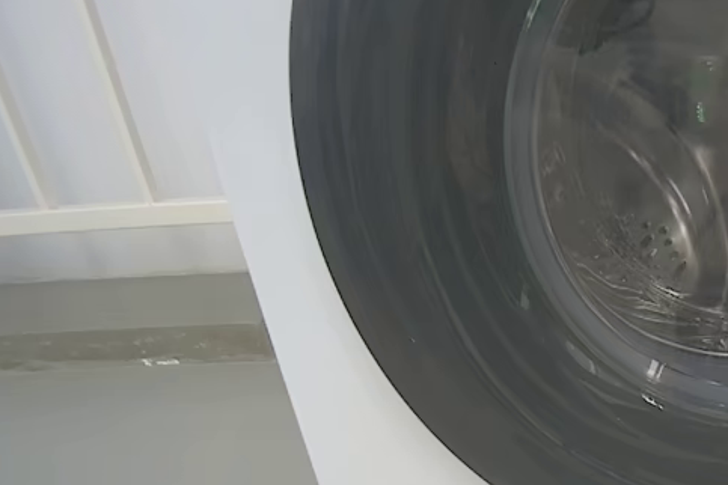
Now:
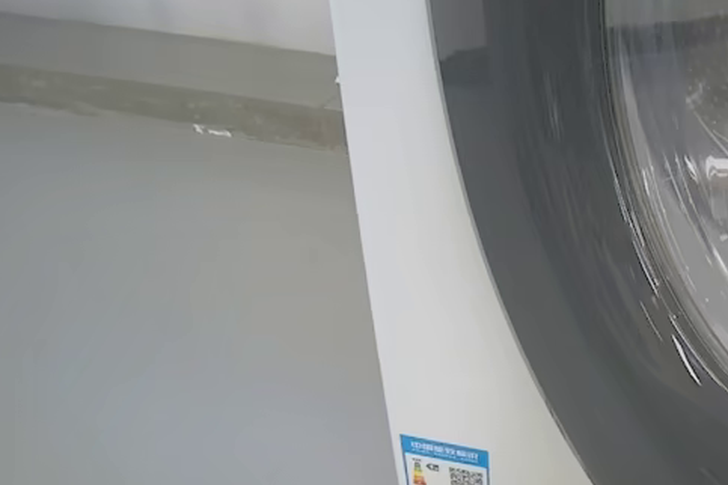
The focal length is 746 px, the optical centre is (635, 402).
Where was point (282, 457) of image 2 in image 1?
out of view
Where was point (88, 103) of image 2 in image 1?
[38, 359]
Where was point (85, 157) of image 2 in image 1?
[40, 411]
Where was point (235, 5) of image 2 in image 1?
[168, 243]
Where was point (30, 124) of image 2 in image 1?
out of view
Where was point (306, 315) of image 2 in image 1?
out of view
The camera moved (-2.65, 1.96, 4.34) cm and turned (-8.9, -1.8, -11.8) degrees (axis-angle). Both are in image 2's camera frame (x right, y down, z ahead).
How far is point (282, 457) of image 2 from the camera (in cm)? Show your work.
Match in image 1: out of view, so can't triangulate
Depth by eye: about 65.5 cm
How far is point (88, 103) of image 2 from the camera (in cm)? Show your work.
Match in image 1: (38, 359)
Lens distortion: too large to triangulate
Depth by eye: about 105.1 cm
